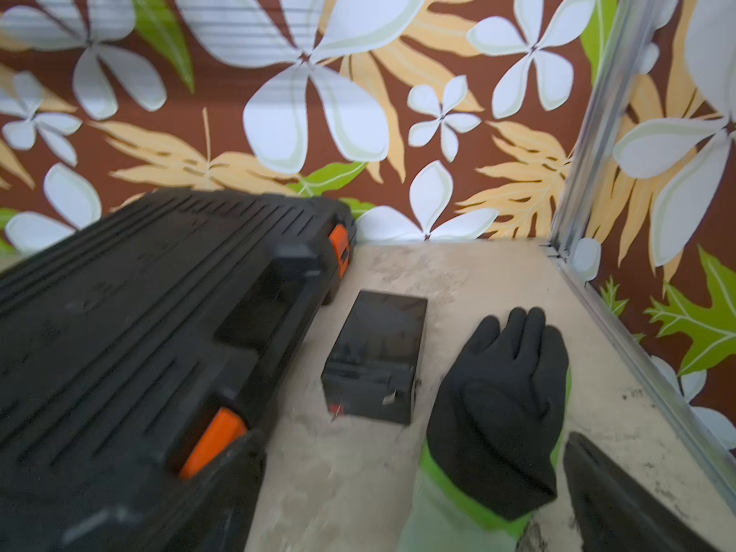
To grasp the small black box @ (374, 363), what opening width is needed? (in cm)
6.8 centimetres

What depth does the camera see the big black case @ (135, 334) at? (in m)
0.217 metres

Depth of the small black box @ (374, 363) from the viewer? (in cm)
23.7 centimetres

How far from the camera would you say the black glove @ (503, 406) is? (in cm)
23.8 centimetres

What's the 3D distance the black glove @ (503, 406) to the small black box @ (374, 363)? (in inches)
4.1 inches

